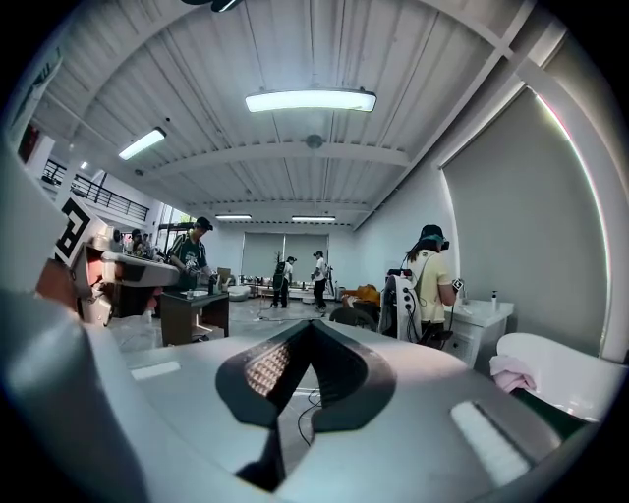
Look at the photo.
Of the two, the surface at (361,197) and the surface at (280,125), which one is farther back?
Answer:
surface at (361,197)
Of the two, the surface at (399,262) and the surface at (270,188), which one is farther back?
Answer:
surface at (270,188)
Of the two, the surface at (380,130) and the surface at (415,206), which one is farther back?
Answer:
surface at (415,206)
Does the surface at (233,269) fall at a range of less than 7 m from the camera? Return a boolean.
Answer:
true
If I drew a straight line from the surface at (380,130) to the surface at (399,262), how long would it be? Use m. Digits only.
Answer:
2.17
